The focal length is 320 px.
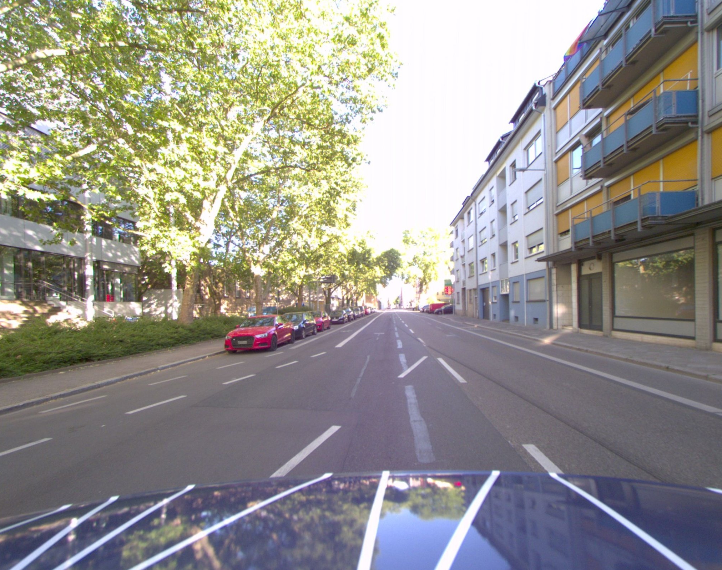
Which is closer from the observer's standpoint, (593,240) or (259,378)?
(259,378)

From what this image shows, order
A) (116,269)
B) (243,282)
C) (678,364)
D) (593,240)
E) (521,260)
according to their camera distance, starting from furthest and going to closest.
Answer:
(243,282)
(116,269)
(521,260)
(593,240)
(678,364)

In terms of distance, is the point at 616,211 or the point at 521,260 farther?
the point at 521,260

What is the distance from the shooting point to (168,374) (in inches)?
380

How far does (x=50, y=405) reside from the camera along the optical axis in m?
6.70

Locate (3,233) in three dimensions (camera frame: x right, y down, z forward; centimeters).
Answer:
(-1967, -273, 2010)

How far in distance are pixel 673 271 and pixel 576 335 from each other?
14.0 feet

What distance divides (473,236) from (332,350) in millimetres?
25621

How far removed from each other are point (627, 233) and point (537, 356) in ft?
15.1

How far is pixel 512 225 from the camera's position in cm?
2246

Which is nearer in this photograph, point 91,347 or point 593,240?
point 91,347

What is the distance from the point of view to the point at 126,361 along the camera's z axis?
36.3ft

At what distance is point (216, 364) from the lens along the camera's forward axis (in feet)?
36.4

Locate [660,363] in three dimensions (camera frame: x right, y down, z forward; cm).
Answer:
(786, 203, 772)

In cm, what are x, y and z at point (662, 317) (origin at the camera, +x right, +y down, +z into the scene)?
(1193, 127, 1174)

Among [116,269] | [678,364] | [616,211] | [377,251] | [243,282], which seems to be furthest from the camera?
[243,282]

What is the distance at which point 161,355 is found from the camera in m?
12.6

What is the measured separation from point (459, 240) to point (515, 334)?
84.6ft

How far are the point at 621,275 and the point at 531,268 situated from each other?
283 inches

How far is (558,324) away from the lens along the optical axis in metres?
15.9

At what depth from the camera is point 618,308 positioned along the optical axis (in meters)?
11.9

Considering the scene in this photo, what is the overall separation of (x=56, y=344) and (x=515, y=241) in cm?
2322

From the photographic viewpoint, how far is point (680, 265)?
1178 cm
